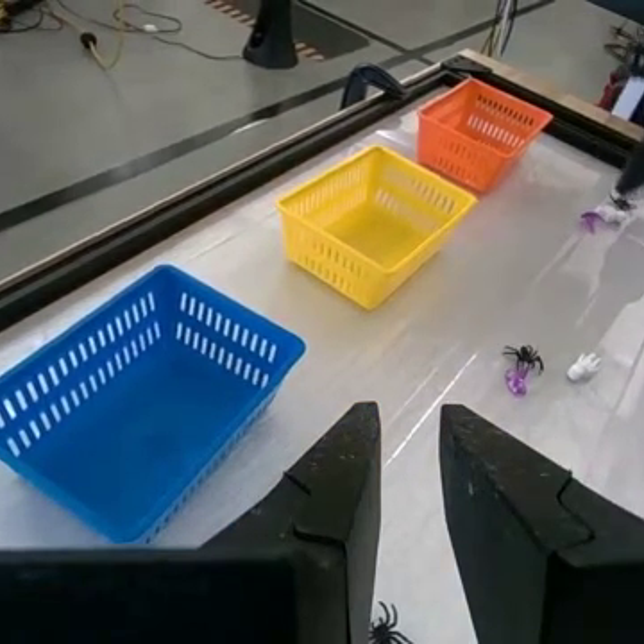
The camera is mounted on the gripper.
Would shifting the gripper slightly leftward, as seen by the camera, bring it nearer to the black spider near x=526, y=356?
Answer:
No.
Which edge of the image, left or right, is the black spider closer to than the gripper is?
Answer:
Right.
